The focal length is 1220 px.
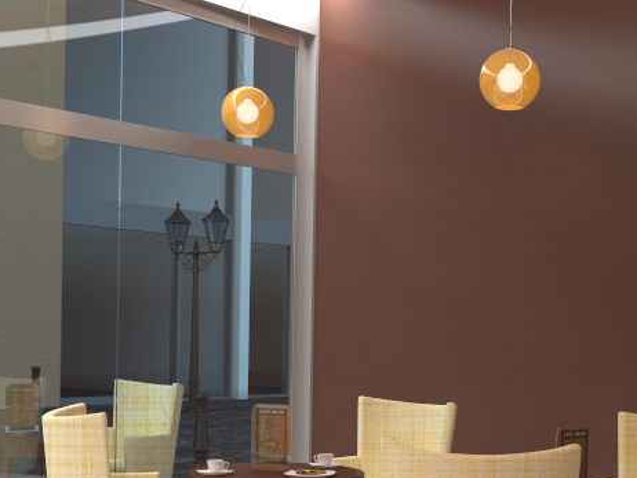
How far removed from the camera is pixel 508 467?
3.99m

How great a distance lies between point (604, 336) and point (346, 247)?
7.20 ft

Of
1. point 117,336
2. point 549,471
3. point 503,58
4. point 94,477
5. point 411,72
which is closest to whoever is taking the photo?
point 549,471

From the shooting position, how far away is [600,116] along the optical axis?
24.0ft

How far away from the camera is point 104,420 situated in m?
5.35

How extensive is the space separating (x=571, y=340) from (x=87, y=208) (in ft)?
9.88

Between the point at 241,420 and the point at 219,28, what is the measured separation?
8.63ft

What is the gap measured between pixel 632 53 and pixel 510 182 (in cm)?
113

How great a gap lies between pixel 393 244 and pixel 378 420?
174 centimetres

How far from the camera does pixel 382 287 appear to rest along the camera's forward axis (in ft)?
27.6

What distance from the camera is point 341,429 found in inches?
338

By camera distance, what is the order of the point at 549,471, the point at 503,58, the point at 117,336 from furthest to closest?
the point at 117,336 → the point at 503,58 → the point at 549,471

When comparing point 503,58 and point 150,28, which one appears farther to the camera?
point 150,28

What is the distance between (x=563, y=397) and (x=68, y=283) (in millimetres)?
3034

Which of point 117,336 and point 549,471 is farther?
point 117,336

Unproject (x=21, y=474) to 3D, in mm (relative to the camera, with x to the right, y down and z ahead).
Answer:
(-1683, 1347, 7098)

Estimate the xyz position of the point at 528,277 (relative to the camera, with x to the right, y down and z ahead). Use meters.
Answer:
(1.32, 0.24, 7.60)

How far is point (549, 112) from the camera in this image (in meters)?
7.58

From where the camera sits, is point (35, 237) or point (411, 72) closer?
point (35, 237)

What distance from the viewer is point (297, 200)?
886 centimetres

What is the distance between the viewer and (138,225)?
7805mm

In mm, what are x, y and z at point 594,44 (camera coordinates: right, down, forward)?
(1666, -1173, 7372)

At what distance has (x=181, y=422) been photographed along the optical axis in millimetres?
7989
